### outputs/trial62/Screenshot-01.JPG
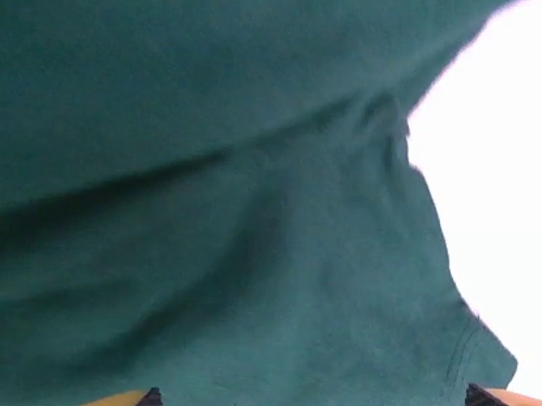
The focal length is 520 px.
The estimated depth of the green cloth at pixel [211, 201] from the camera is fourteen centimetres.
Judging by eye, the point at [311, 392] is sixteen centimetres from the camera.
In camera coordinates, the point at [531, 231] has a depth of nineteen centimetres.
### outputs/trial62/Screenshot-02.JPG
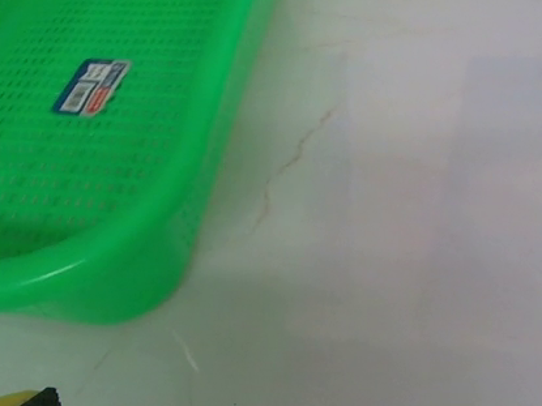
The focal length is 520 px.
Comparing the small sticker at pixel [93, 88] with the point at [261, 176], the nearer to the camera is the point at [261, 176].
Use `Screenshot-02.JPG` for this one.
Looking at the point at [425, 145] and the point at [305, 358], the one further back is the point at [425, 145].
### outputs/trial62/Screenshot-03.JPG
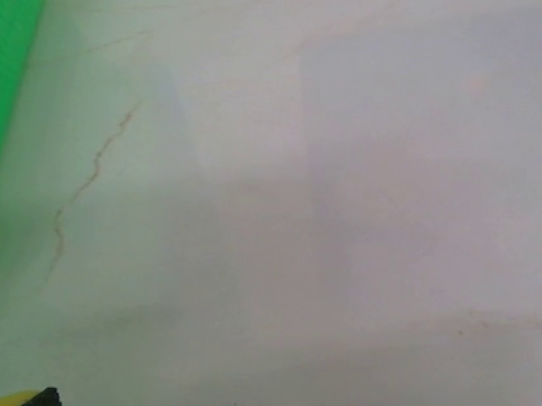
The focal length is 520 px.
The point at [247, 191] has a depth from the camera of twenty-one centimetres.
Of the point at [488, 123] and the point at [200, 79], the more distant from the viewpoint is the point at [200, 79].
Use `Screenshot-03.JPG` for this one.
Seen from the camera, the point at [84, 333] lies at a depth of eighteen centimetres.
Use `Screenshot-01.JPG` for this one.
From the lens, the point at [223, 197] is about fourteen centimetres away.
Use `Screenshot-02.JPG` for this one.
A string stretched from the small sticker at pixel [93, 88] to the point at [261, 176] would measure fourteen centimetres.
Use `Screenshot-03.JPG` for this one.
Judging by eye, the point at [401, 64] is twenty-five centimetres from the camera.
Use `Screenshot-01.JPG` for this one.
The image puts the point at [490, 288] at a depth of eighteen centimetres.
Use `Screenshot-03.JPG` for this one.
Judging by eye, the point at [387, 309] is seventeen centimetres from the camera.
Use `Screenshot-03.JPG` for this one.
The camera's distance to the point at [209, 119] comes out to twenty-four centimetres.
